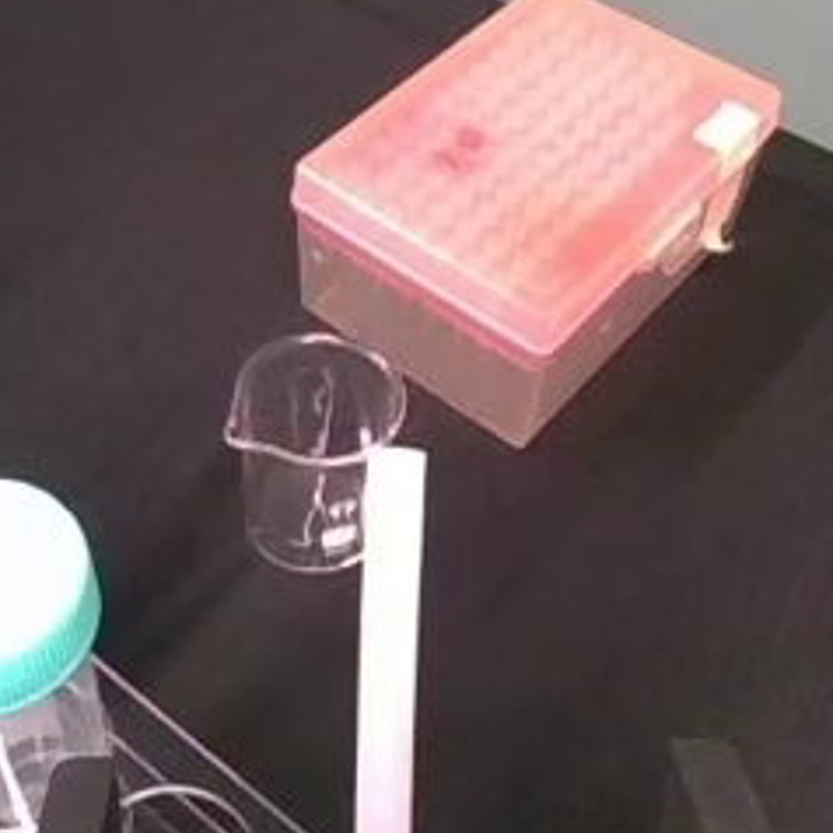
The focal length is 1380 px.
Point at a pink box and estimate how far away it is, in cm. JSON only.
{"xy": [523, 201], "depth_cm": 35.3}
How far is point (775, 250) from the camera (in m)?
0.415
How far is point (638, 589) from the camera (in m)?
0.339
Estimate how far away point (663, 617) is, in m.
0.334
